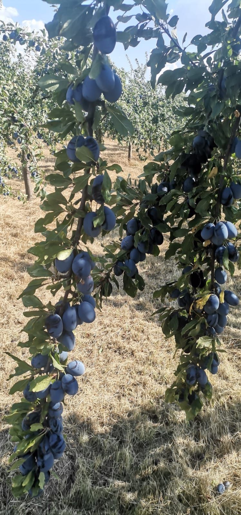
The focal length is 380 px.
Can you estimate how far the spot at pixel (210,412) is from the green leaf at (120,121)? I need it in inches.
50.3
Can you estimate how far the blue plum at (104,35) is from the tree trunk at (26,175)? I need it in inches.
160.3
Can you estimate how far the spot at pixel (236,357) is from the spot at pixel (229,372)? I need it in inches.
6.0
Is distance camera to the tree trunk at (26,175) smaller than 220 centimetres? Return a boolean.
False
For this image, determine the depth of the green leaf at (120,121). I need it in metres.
0.528
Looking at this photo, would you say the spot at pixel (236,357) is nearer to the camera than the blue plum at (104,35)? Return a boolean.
False
